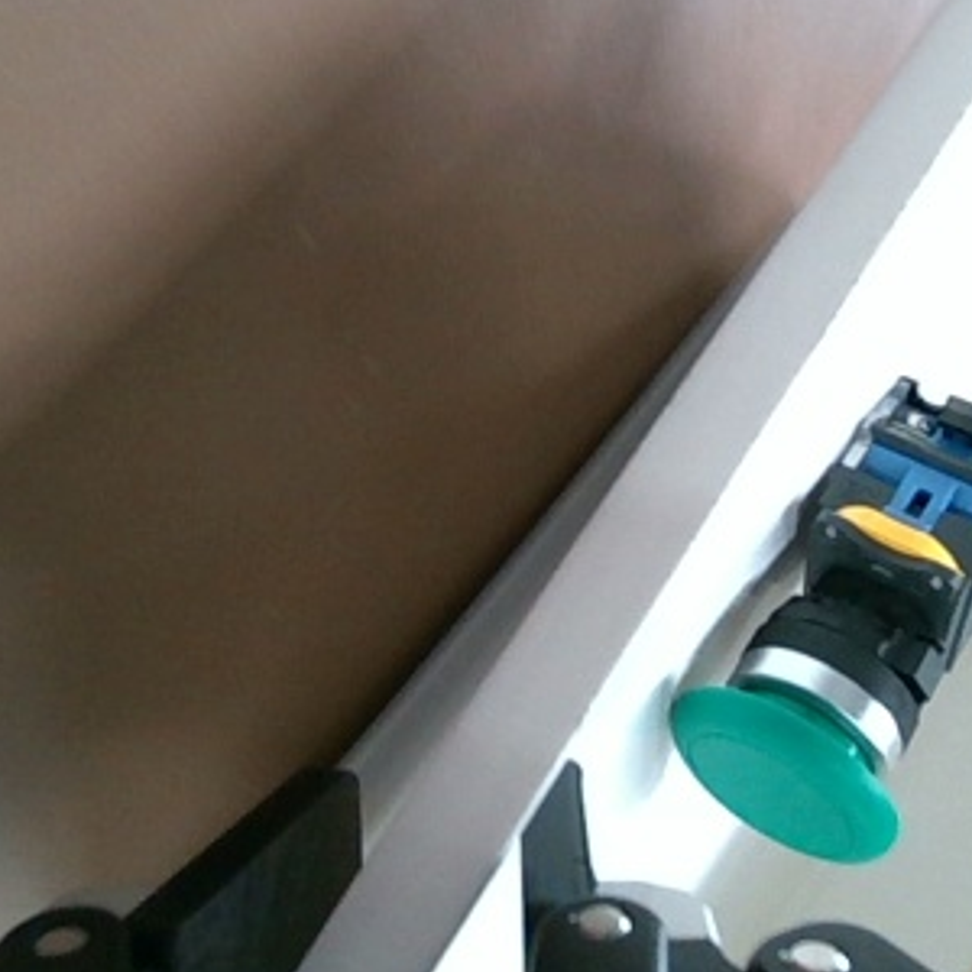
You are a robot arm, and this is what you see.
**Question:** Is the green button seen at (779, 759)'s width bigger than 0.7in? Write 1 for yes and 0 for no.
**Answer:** 1

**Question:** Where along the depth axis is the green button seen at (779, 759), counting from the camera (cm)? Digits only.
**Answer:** 18.8

